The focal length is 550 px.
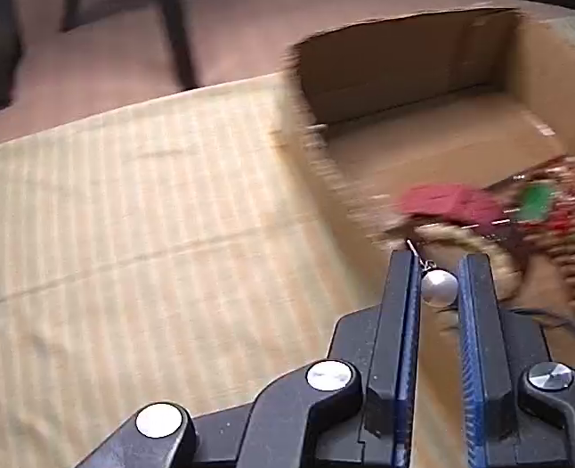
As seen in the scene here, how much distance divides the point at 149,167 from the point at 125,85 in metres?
0.080

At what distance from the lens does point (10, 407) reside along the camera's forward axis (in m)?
0.207

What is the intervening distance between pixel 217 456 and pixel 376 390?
0.027 m

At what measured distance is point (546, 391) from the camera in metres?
0.073

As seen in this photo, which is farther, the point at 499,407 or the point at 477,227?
the point at 477,227

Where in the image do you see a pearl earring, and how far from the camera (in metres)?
(437, 284), 0.122 metres

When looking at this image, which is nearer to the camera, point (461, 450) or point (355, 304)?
point (461, 450)

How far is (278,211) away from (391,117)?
0.094m

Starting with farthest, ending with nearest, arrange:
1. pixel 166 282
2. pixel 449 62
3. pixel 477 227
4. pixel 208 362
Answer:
1. pixel 449 62
2. pixel 166 282
3. pixel 208 362
4. pixel 477 227

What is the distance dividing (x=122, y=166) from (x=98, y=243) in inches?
1.95

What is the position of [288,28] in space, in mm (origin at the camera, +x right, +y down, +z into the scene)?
(-3, -147, 379)

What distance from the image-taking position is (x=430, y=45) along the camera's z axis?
29.5 cm

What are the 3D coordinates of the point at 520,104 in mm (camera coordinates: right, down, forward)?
(148, -81, 321)

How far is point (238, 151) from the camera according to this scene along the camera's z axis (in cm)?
29.8

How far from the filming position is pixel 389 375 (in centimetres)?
8.4

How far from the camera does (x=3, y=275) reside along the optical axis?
0.244 m

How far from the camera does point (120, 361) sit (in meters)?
0.225

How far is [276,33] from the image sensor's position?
0.374 meters
